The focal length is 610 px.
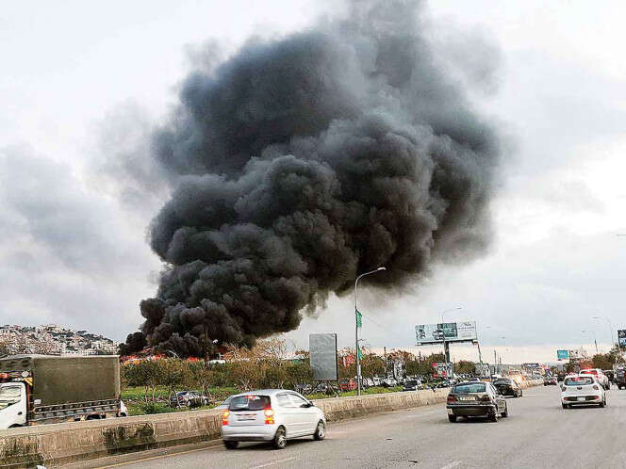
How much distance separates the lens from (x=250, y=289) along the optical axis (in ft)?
155

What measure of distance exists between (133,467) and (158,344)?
1425 inches

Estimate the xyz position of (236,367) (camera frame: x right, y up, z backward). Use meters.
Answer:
(-5.51, -9.57, -43.81)

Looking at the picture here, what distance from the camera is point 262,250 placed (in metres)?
47.8

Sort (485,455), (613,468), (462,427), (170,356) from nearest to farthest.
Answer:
(613,468)
(485,455)
(462,427)
(170,356)

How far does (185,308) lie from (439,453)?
119 ft

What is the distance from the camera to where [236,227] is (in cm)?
4906

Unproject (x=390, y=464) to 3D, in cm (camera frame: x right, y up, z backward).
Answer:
(131, -387, -1025)

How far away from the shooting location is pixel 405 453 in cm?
1178

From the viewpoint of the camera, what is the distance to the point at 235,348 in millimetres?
48469

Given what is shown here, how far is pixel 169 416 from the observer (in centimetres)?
1574

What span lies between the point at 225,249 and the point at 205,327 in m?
7.31

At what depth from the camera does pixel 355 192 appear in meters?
53.7

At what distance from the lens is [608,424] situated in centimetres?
1688

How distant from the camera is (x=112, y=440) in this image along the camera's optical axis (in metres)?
13.1

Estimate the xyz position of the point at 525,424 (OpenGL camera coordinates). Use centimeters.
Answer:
(625, -558, -1795)

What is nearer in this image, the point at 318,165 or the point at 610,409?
the point at 610,409

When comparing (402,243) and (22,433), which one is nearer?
(22,433)

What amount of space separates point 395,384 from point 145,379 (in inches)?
1537

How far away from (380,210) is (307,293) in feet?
31.4

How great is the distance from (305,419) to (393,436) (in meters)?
2.49

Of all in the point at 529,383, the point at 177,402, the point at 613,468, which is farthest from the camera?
the point at 529,383

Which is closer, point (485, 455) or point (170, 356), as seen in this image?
point (485, 455)
